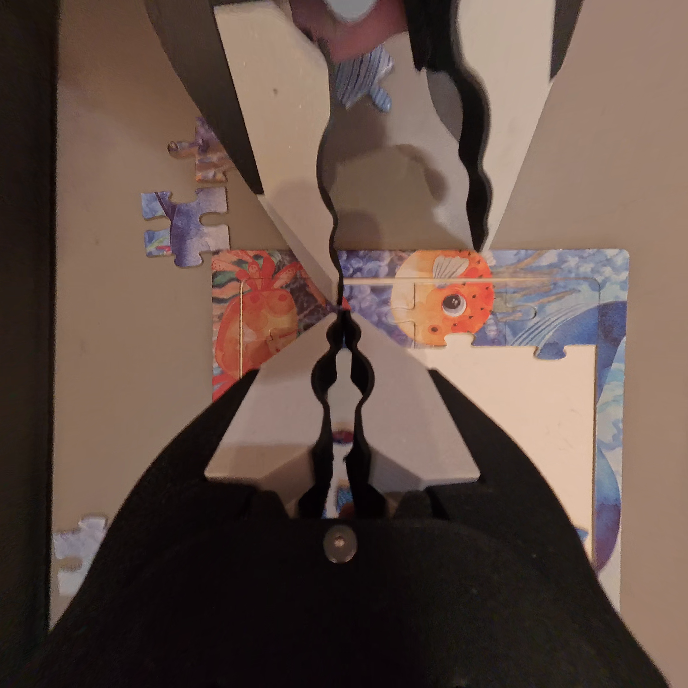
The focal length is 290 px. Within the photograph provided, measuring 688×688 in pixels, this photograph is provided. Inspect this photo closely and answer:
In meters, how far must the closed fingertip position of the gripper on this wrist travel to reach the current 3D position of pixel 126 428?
0.137

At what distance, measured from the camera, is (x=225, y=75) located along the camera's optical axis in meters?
0.073

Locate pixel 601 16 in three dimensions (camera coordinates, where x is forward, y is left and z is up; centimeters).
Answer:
(14.7, -13.1, 16.7)

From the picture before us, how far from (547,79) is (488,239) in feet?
0.175

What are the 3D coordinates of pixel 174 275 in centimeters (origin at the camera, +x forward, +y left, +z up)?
(15.9, 9.3, 3.8)

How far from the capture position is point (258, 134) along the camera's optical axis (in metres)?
0.083

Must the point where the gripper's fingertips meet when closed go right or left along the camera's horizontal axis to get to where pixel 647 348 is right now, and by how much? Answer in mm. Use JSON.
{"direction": "right", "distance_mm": 157}

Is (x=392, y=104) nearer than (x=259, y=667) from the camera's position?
No

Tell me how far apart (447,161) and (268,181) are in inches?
4.27

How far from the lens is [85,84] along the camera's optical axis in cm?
15.8

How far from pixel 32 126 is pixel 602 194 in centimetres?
29.8

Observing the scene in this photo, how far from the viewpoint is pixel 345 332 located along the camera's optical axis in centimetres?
12.8

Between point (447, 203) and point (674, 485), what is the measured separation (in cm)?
18.9

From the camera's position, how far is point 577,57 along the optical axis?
0.486ft

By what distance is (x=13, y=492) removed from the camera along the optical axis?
0.150 metres

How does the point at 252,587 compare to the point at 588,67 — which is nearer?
the point at 252,587

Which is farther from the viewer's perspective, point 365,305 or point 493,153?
point 365,305

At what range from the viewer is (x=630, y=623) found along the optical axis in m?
0.152

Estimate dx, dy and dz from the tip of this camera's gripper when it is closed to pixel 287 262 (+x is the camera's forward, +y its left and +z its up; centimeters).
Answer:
(0.4, 3.1, 2.9)

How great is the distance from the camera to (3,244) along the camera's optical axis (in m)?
0.145

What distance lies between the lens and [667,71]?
14.6 cm

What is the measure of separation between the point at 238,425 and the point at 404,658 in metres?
0.055

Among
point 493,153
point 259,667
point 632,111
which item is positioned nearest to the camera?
point 259,667

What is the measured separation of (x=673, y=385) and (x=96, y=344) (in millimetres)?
310

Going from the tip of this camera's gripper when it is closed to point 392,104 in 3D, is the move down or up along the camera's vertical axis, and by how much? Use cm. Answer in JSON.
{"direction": "up", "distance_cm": 11.2}

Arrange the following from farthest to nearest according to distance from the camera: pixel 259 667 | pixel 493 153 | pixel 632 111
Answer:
1. pixel 632 111
2. pixel 493 153
3. pixel 259 667

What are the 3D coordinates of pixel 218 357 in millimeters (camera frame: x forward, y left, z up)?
(159, 69, -7)
